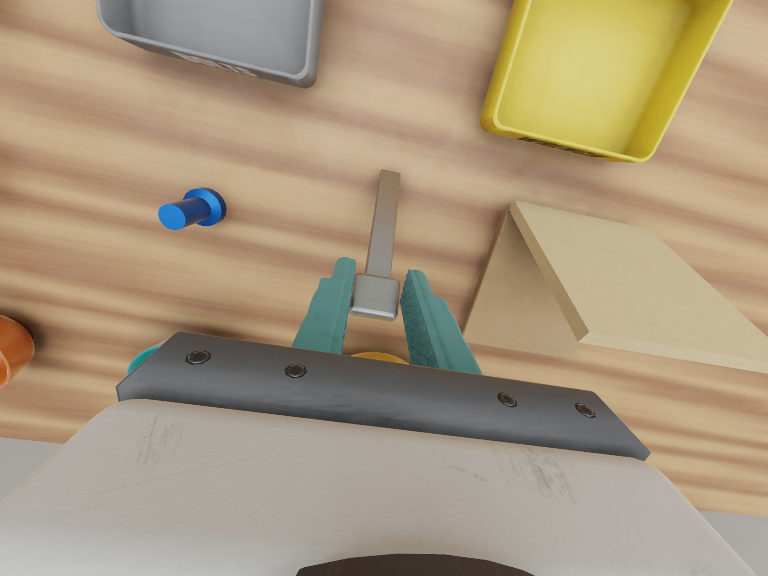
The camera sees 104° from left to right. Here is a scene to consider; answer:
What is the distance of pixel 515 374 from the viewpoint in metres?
0.35

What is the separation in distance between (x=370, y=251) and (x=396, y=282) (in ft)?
0.10

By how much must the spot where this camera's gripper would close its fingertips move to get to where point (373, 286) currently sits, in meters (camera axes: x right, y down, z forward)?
(-0.004, 0.003, 0.007)

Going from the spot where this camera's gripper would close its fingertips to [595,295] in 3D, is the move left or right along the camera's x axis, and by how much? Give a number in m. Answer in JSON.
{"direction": "right", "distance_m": 0.128}

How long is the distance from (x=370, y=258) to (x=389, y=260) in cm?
1.3

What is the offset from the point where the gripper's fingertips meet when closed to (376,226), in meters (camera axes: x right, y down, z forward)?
(-0.002, -0.041, 0.034)

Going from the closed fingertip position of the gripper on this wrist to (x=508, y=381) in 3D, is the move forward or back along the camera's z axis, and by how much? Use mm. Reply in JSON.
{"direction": "back", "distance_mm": 107}

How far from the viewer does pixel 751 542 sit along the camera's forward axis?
4.456 ft

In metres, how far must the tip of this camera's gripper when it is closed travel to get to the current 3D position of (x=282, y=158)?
0.15

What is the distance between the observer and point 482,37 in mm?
222

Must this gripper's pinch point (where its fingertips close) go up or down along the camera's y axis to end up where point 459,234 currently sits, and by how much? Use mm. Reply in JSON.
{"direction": "up", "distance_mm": 47}

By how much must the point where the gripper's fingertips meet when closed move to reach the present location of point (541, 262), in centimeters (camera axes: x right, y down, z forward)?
(10.9, -1.3, 1.5)

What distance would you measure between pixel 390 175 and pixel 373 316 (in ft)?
0.42

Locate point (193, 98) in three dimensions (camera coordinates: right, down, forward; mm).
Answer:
(-148, -148, 232)

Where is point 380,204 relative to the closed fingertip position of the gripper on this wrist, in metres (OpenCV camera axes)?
(0.001, -0.061, 0.045)

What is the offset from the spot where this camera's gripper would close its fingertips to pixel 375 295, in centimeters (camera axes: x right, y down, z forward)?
(-0.2, 0.9, 0.4)

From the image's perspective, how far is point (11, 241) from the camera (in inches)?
10.76

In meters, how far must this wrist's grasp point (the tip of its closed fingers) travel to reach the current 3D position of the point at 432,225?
0.12

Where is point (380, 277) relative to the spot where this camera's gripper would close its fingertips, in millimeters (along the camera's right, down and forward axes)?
(1, -3, 12)

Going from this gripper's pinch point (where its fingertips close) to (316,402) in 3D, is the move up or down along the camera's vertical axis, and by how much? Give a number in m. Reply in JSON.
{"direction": "down", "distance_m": 0.027}
